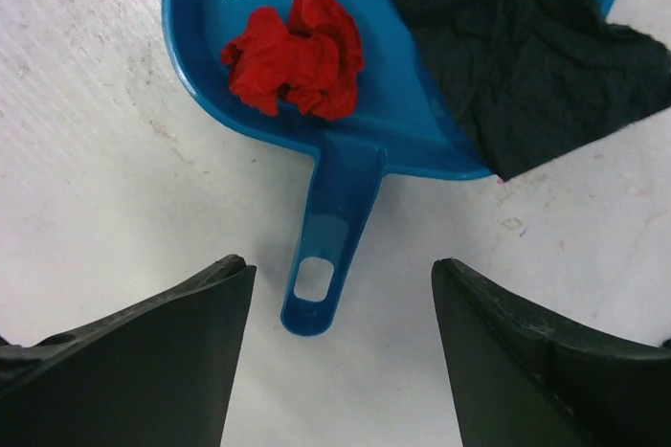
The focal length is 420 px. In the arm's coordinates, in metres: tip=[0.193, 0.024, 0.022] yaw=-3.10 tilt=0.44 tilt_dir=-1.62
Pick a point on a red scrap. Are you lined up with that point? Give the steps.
Red scrap: pixel (296, 63)
Going straight down, the gripper lands at: (339, 267)
Error right in the image ~ -0.011 m
Error up in the image ~ 0.071 m
Image right, in the arm's axes = (cos(yaw), sin(yaw)) = (cos(-3.10), sin(-3.10)) = (-0.999, -0.042)
Image up, in the arm's axes = (-sin(yaw), cos(yaw)) = (0.042, -0.999)
Move = error right * image right + error up * image up = -0.011 * (-0.999, -0.042) + 0.071 * (0.042, -0.999) = (0.014, -0.070) m
Target = tip + move = (0.193, 0.024) + (0.014, -0.070) = (0.207, -0.046) m
Distance to move = sqrt(0.014**2 + (-0.070)**2) = 0.071 m
Lined up (within 0.02 m)? 0.071 >= 0.02, so no
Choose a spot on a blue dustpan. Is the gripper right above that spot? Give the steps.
Blue dustpan: pixel (400, 138)
Going straight down, the gripper lands at: (339, 267)
Error right in the image ~ 0.020 m
Error up in the image ~ 0.045 m
Image right, in the arm's axes = (cos(yaw), sin(yaw)) = (cos(-3.10), sin(-3.10)) = (-0.999, -0.042)
Image up, in the arm's axes = (-sin(yaw), cos(yaw)) = (0.042, -0.999)
Move = error right * image right + error up * image up = 0.020 * (-0.999, -0.042) + 0.045 * (0.042, -0.999) = (-0.018, -0.046) m
Target = tip + move = (0.193, 0.024) + (-0.018, -0.046) = (0.175, -0.022) m
Distance to move = sqrt((-0.018)**2 + (-0.046)**2) = 0.049 m
Lined up (within 0.02 m)? 0.049 >= 0.02, so no
